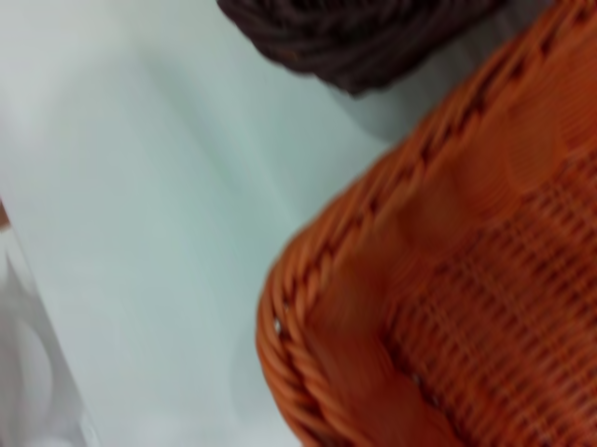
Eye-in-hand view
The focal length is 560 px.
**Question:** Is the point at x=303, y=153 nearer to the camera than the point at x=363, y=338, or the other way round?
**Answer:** the point at x=363, y=338

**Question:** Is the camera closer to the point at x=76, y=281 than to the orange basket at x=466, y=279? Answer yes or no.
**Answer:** no

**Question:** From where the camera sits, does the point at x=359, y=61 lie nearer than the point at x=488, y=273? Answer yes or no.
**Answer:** yes

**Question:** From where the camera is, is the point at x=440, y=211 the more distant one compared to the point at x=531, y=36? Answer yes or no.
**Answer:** yes

